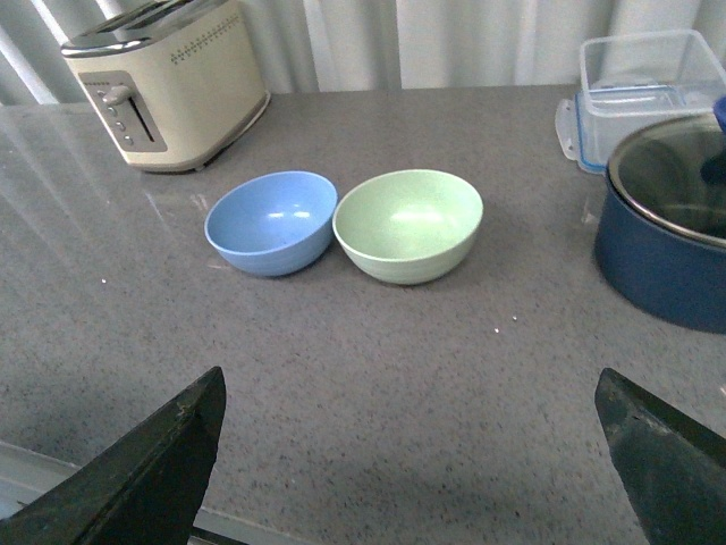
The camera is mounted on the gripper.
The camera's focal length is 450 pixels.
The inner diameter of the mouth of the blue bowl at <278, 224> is 12.9 centimetres.
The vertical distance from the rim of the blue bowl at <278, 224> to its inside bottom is 5.0 centimetres.
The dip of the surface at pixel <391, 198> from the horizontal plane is 67°.
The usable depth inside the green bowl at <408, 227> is 5.4 centimetres.
